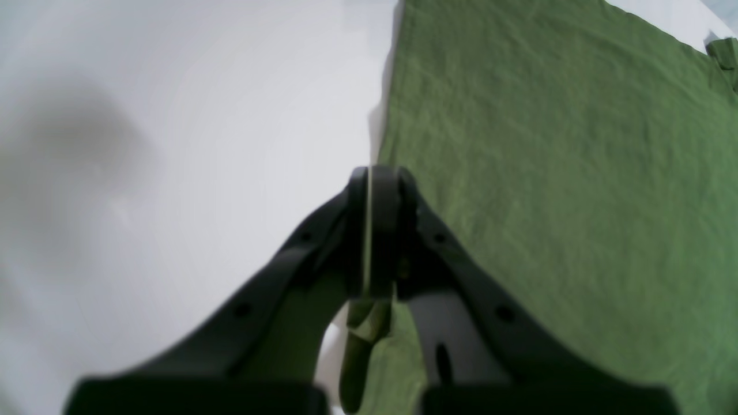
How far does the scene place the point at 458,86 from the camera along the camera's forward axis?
274 millimetres

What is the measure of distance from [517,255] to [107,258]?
0.276 metres

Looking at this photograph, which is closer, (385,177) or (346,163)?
(385,177)

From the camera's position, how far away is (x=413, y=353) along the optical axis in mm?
206

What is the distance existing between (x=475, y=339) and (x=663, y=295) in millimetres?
330

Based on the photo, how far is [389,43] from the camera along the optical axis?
0.889 ft

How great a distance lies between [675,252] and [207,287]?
404 mm

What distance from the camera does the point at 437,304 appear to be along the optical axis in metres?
0.082

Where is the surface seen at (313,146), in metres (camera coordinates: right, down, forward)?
(-0.045, -0.047, 0.232)

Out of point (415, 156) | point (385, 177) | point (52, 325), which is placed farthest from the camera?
point (415, 156)

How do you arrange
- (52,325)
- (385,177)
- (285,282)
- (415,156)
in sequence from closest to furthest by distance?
(285,282)
(385,177)
(52,325)
(415,156)

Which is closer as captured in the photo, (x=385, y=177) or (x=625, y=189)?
(x=385, y=177)

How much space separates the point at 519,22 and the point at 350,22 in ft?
0.563

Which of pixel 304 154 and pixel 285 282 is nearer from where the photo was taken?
pixel 285 282

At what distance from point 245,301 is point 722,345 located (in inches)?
17.27

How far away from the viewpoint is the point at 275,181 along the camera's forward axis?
21.8 centimetres

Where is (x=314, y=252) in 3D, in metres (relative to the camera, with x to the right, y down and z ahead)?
(-0.016, 0.011, 0.081)

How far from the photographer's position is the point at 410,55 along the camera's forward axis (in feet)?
0.893

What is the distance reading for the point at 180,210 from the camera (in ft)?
0.645

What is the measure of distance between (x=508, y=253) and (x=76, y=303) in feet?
0.918

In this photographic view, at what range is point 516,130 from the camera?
27.5 centimetres

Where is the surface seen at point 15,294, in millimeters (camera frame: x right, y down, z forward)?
(-194, 45, 165)

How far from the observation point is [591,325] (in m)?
0.252
